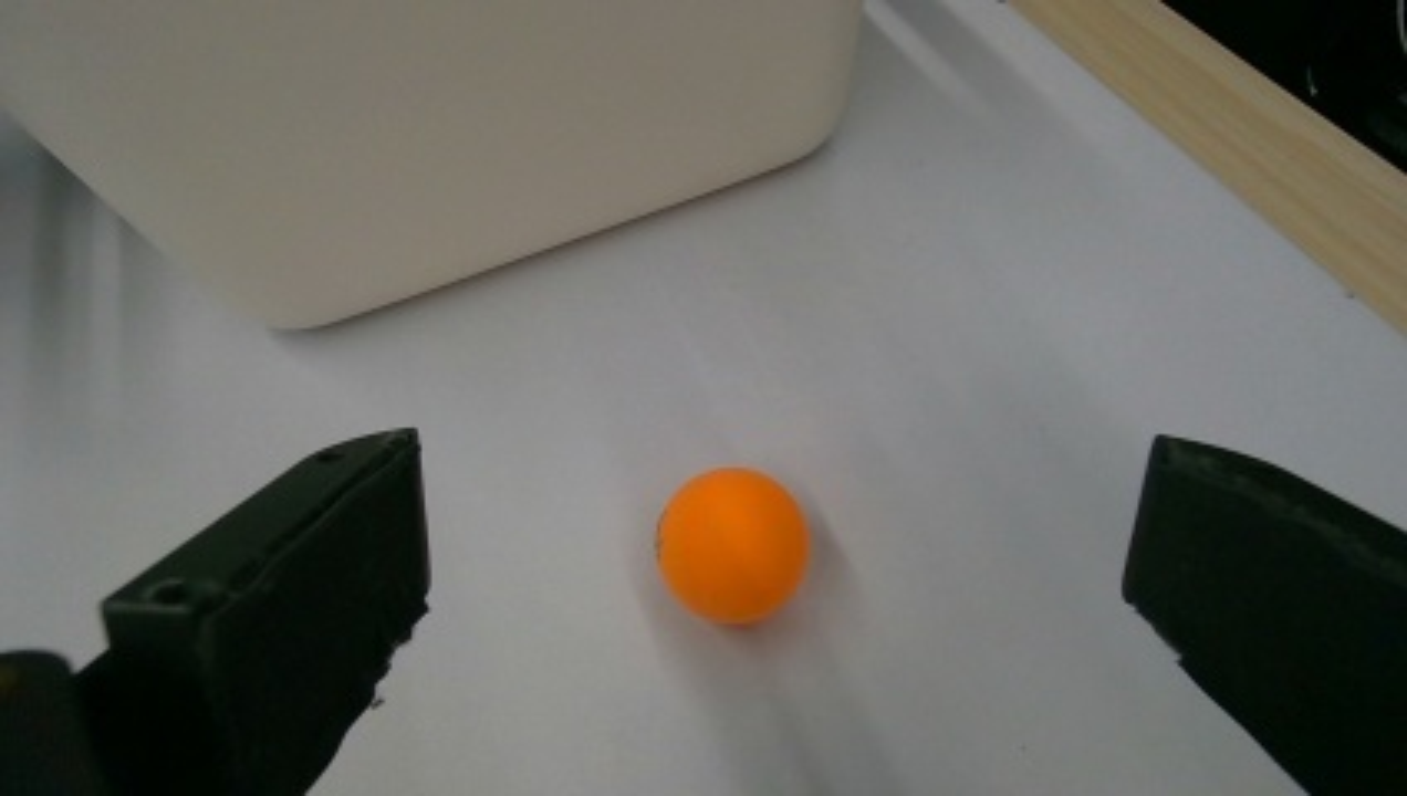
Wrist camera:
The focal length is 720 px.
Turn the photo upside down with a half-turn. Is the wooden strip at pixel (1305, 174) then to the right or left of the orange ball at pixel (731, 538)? left
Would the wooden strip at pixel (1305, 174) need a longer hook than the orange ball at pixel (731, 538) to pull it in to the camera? yes
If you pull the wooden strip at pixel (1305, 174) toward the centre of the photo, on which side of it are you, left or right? left
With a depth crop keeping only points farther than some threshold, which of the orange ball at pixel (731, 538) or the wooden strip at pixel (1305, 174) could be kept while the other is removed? the wooden strip
